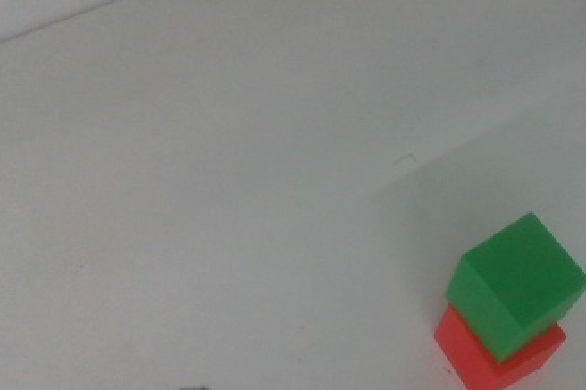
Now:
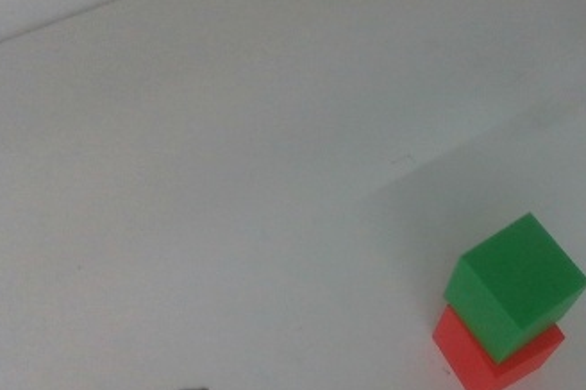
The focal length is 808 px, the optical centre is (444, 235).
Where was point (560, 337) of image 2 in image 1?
[561, 336]
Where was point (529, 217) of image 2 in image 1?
[531, 216]
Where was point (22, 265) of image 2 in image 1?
[23, 264]
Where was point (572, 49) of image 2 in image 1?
[573, 48]
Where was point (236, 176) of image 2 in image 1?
[237, 175]
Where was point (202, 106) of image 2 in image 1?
[203, 105]
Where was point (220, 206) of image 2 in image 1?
[221, 205]
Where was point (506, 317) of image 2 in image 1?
[508, 317]
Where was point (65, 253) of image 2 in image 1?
[66, 252]
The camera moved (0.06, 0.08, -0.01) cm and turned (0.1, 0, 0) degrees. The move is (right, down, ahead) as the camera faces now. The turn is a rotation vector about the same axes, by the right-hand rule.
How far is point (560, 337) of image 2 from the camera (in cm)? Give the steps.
Match in image 1: (561, 336)
Lens distortion: small
With the camera's turn undone = (561, 336) rotated by (-0.1, 0, 0) degrees = (561, 337)
Shift in x = 561 − 560 = 1 px, too small to triangulate
Estimated depth ≈ 43.8 cm
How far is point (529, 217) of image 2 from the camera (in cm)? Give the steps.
Match in image 1: (531, 216)
Lens distortion: small
With the camera's turn undone = (531, 216) rotated by (-0.1, 0, 0) degrees = (531, 217)
Shift in x = 531 − 529 = 2 px, too small to triangulate
Estimated depth ≈ 41.1 cm
